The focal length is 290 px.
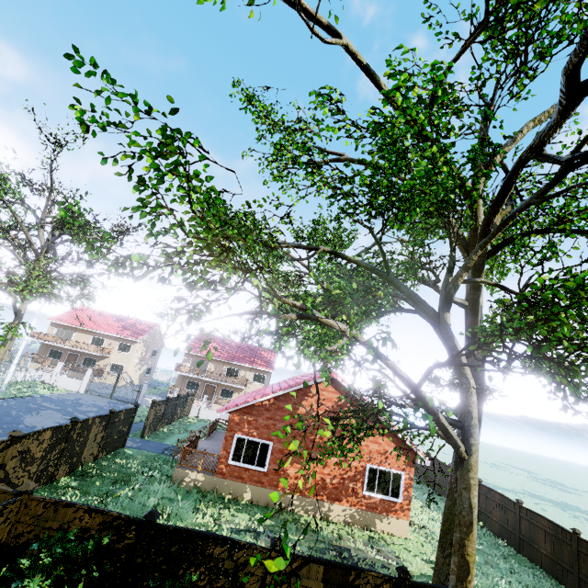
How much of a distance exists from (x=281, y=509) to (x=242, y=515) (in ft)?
41.9

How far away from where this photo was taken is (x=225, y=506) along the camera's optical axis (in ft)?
43.9

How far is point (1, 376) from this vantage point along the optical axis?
2688 cm

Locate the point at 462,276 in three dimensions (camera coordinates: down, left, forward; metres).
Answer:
(-0.44, -4.11, 7.17)

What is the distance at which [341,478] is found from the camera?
15023 mm

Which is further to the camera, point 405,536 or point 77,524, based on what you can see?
point 405,536

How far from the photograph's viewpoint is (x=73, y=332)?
47531 mm

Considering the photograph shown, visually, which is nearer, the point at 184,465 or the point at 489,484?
the point at 184,465

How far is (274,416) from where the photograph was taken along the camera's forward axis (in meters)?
15.6

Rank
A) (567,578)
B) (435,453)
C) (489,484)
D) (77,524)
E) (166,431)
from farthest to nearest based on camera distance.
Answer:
1. (435,453)
2. (489,484)
3. (166,431)
4. (567,578)
5. (77,524)

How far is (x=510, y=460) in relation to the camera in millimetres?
59688

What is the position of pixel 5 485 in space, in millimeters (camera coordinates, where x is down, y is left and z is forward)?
(6500, 9805, 9977)

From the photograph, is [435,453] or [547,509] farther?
[435,453]

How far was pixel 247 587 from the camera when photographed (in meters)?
6.73

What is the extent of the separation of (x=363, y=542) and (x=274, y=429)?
244 inches

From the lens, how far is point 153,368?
5128 cm

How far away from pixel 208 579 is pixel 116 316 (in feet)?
162

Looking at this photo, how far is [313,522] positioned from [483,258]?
13712 millimetres

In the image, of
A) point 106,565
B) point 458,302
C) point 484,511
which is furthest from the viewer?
point 484,511

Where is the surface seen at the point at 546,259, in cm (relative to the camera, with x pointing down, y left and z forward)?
(-79, -578, 674)

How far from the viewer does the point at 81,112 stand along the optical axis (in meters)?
3.86

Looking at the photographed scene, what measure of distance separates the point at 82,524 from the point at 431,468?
26.6 meters

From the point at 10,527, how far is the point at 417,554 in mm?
15104
